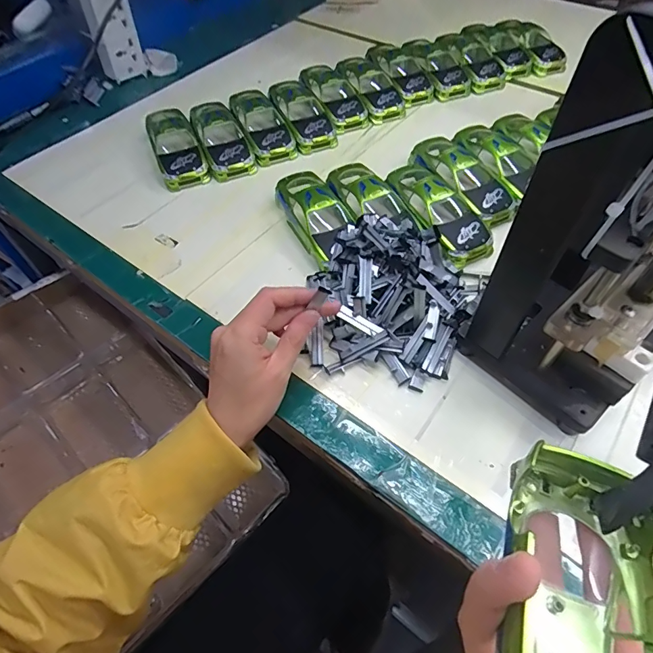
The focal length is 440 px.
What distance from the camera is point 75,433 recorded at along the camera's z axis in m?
0.584

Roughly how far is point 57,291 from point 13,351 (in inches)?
4.12

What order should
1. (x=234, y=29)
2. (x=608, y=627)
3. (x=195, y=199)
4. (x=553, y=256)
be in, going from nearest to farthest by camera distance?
(x=608, y=627)
(x=553, y=256)
(x=195, y=199)
(x=234, y=29)

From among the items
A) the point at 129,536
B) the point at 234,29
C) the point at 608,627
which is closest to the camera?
the point at 608,627

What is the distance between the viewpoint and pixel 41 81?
601mm

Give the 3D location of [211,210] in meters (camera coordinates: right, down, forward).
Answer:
(-0.122, -0.123, 0.463)

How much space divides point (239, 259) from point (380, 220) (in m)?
0.138

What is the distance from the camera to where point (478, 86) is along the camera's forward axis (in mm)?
573

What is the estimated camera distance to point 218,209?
0.463 m

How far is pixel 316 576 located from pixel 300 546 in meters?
0.042

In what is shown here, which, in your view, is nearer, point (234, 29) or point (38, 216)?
point (38, 216)

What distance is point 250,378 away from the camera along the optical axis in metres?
0.285

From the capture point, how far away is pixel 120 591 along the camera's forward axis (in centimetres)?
27.1

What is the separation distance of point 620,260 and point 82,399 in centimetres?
61.2

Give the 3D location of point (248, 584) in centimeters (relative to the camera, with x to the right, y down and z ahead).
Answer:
(-9.5, 31.4, 53.1)

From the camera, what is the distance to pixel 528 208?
22.9cm

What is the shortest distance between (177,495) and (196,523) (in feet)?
0.110

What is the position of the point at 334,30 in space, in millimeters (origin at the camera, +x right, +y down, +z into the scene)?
(14, -502, 738)

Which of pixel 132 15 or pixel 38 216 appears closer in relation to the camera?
pixel 38 216

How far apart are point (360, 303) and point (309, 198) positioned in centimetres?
13.0

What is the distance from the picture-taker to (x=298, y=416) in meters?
0.323

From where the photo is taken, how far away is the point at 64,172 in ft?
1.680
